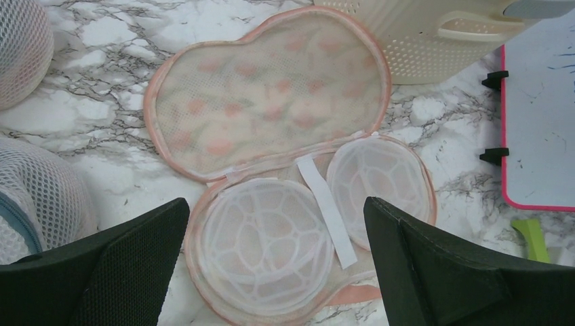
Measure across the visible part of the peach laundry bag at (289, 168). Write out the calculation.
Real size ≈ 36.1 cm
Opposite edges: (244, 36), (336, 304)
Size in the image = √((336 - 244)² + (304 - 36)²) = 283 px
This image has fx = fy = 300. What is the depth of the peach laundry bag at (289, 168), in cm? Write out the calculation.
Depth = focal length · real size / size in the image = 300 · 36.1 / 283 = 38.3 cm
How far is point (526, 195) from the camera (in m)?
0.413
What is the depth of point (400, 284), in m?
0.104
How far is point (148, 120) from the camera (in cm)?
33.3
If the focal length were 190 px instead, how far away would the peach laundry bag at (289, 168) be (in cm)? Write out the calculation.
Depth = focal length · real size / size in the image = 190 · 36.1 / 283 = 24.2 cm
